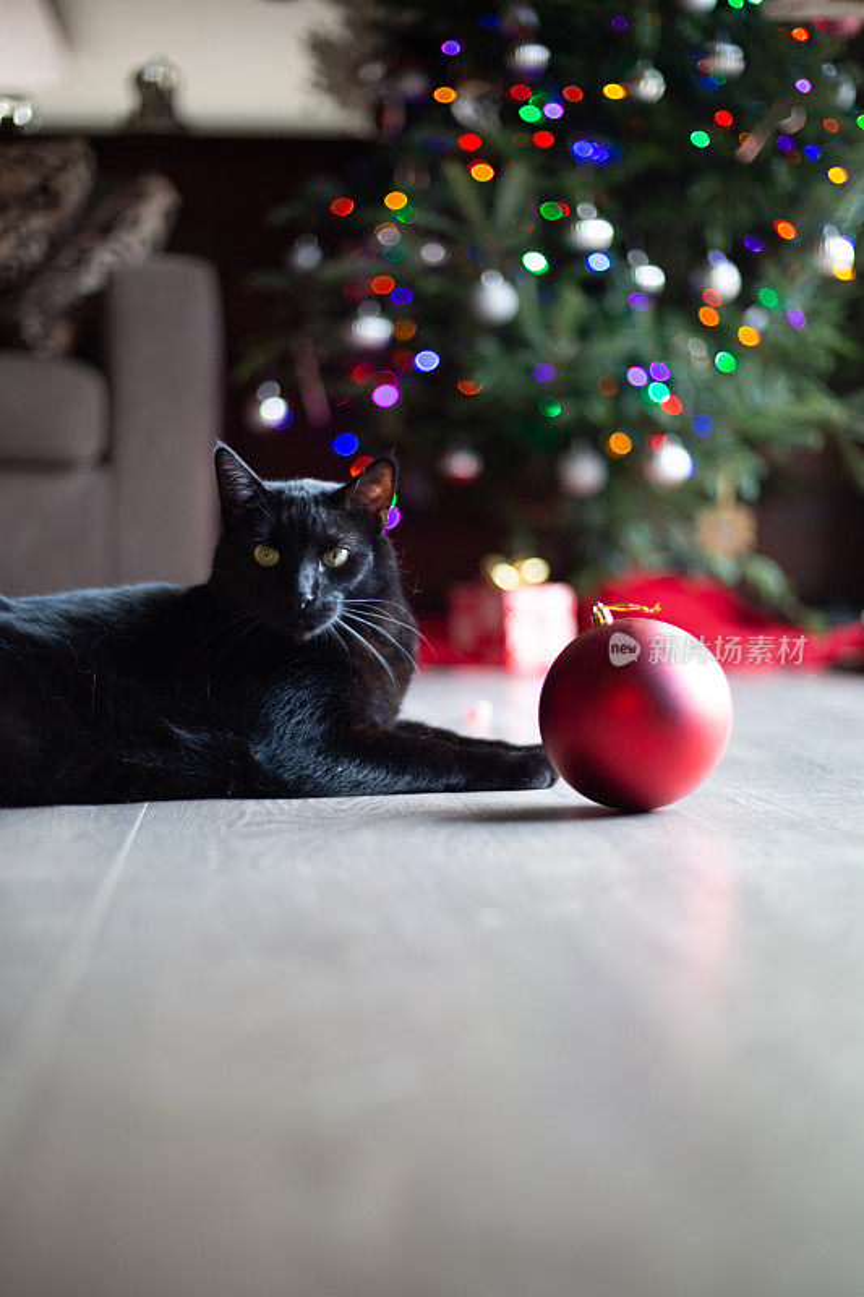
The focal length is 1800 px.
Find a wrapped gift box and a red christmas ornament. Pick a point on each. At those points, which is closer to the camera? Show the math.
Wrapped gift box: pixel (511, 624), depth ~ 182.0 cm
Red christmas ornament: pixel (634, 712), depth ~ 91.5 cm
Depths: 91.5 < 182.0
Answer: red christmas ornament
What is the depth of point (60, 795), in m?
0.98
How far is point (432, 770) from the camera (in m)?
1.00
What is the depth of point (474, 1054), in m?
0.64
